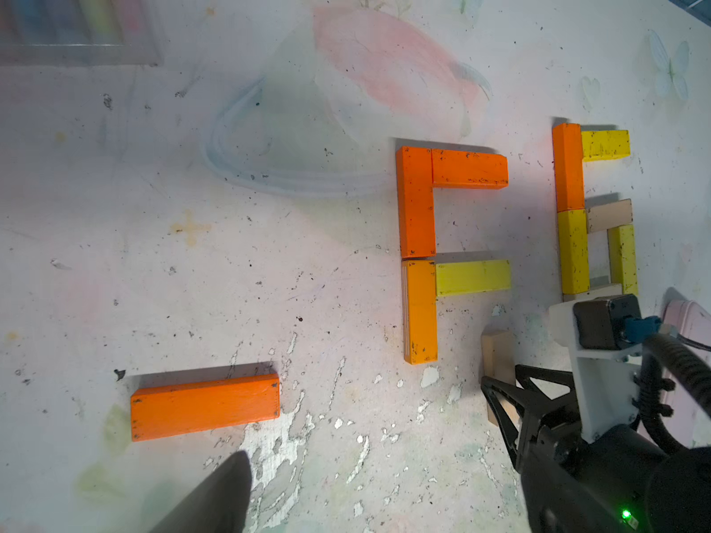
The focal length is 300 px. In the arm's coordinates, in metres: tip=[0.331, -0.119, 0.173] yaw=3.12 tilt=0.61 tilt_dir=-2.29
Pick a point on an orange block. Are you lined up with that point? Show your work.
Orange block: pixel (174, 409)
Going straight down, the gripper lands at: (303, 350)
Error right in the picture: about -0.085 m
Error up in the picture: about -0.027 m
Picture right, in the arm's axes = (cos(yaw), sin(yaw)) = (cos(3.12), sin(3.12)) = (-1.000, 0.022)
Picture up, in the arm's axes = (-sin(yaw), cos(yaw)) = (-0.022, -1.000)
Move = error right * picture right + error up * picture up = -0.085 * (-1.000, 0.022) + (-0.027) * (-0.022, -1.000) = (0.086, 0.025) m
Target = tip + move = (0.331, -0.119) + (0.086, 0.025) = (0.417, -0.094) m
Length of the move = sqrt(0.086^2 + 0.025^2) = 0.090 m
Lined up (within 0.02 m)? 0.090 >= 0.02, so no
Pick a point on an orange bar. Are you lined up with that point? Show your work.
Orange bar: pixel (461, 169)
Going straight down, the gripper lands at: (303, 350)
Error right in the picture: about 0.140 m
Error up in the picture: about 0.149 m
Picture right, in the arm's axes = (cos(yaw), sin(yaw)) = (cos(3.12), sin(3.12)) = (-1.000, 0.022)
Picture up, in the arm's axes = (-sin(yaw), cos(yaw)) = (-0.022, -1.000)
Move = error right * picture right + error up * picture up = 0.140 * (-1.000, 0.022) + 0.149 * (-0.022, -1.000) = (-0.143, -0.146) m
Target = tip + move = (0.331, -0.119) + (-0.143, -0.146) = (0.188, -0.265) m
Length of the move = sqrt((-0.143)^2 + (-0.146)^2) = 0.204 m
Lined up (within 0.02 m)? 0.204 >= 0.02, so no
